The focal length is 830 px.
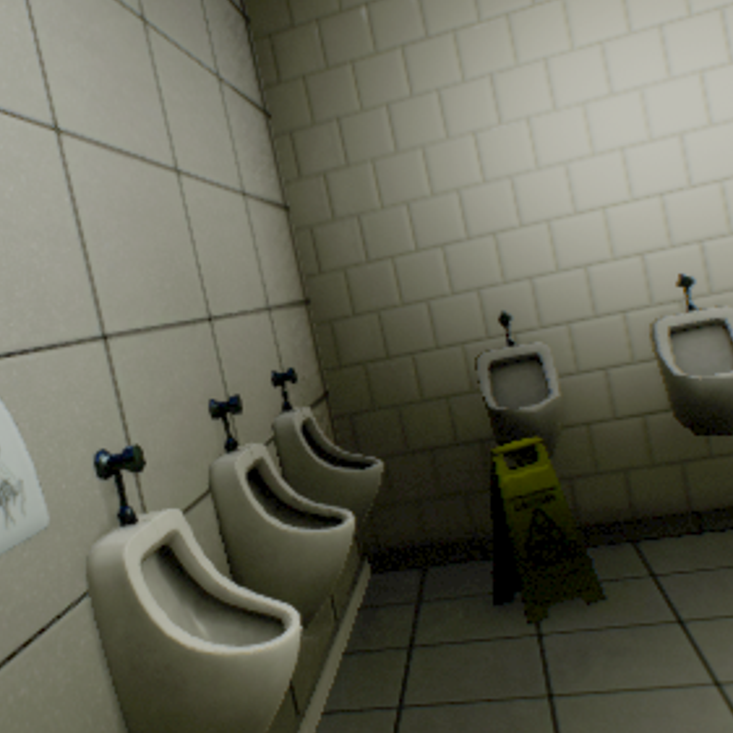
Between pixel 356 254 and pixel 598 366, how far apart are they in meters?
1.29

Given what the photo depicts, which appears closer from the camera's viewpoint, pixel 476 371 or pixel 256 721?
pixel 256 721

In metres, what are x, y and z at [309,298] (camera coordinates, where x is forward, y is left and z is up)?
(4.38, 0.33, 0.35)

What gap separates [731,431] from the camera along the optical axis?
406 cm

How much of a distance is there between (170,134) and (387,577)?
2.62 metres

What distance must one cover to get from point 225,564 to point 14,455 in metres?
1.42

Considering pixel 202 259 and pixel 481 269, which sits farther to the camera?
pixel 481 269

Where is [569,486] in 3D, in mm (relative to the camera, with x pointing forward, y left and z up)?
(4320, -959, -595)

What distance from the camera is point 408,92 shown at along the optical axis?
13.8 ft

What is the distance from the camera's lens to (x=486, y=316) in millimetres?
4284

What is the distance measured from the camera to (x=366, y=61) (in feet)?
13.9

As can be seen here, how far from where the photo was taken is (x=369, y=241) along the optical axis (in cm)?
431

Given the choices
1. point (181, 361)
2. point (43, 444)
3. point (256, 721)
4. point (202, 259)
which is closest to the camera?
point (43, 444)

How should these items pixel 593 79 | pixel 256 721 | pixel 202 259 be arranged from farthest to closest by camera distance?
pixel 593 79 → pixel 202 259 → pixel 256 721

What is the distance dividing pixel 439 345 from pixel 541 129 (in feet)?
3.70

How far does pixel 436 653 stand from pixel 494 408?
47.2 inches

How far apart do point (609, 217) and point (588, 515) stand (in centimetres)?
144

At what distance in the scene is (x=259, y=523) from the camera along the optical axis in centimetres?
236

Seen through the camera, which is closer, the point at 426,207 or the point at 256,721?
the point at 256,721

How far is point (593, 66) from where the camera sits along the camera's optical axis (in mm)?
4116

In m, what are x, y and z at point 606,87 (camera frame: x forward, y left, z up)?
(4.12, -1.07, 1.29)

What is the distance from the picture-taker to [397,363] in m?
4.36

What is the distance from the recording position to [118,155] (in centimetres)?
217
